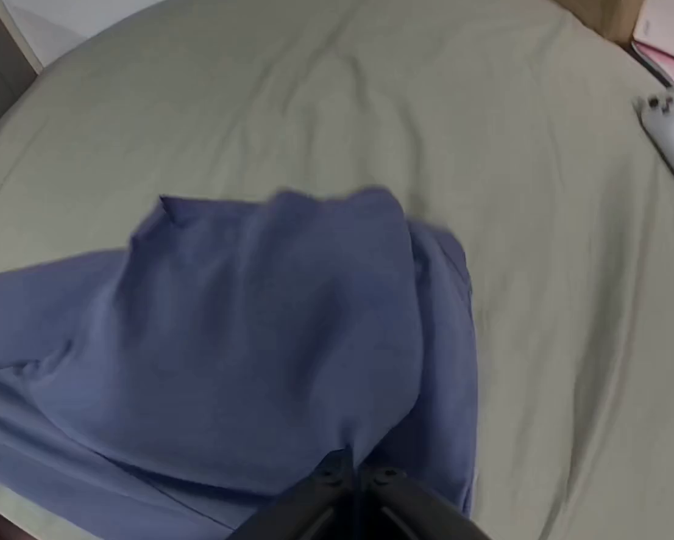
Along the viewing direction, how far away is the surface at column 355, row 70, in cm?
around 30.2 centimeters
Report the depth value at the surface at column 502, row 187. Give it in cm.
around 20.8 centimeters
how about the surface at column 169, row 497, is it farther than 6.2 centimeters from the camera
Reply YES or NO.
YES
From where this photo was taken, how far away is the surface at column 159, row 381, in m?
around 0.160 meters
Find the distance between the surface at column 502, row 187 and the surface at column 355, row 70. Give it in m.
around 0.190 meters
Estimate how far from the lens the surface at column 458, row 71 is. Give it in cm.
around 28.7 centimeters
